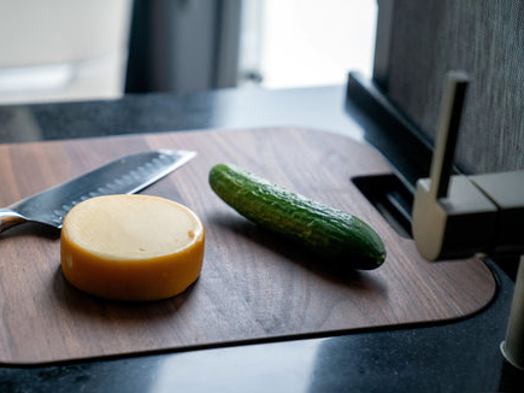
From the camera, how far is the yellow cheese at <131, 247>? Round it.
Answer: approximately 77 centimetres
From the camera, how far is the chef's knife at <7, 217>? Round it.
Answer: approximately 84 centimetres
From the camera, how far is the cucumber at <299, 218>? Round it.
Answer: approximately 81 centimetres
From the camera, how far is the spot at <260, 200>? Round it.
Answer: approximately 84 centimetres
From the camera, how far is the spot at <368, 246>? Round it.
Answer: approximately 78 centimetres
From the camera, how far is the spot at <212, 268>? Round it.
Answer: approximately 81 centimetres
